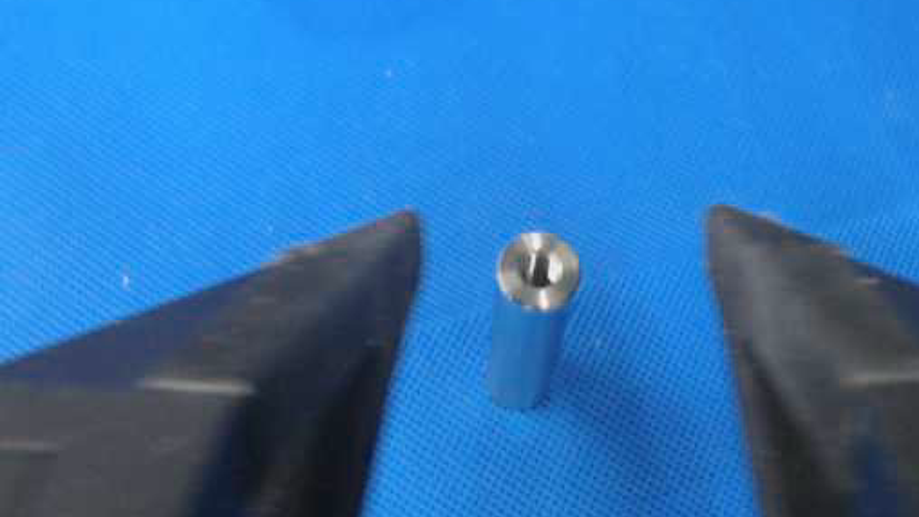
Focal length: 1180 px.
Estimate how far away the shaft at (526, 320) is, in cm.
18.0
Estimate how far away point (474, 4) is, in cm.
24.3
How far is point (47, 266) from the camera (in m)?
0.206
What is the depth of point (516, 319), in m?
0.169
